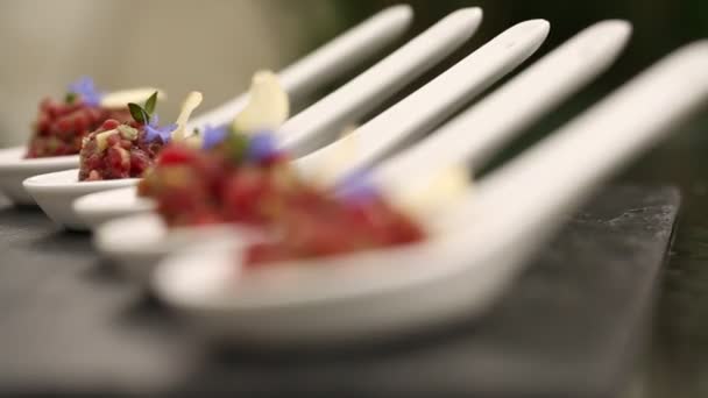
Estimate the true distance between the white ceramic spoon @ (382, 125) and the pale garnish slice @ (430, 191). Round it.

About 10 cm apart.

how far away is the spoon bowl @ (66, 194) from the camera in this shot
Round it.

Maybe 48 cm.

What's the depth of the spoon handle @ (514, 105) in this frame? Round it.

39 cm or so.

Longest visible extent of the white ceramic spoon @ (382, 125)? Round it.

around 12 cm

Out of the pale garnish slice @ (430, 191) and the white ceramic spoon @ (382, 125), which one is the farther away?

The white ceramic spoon, I'd say.

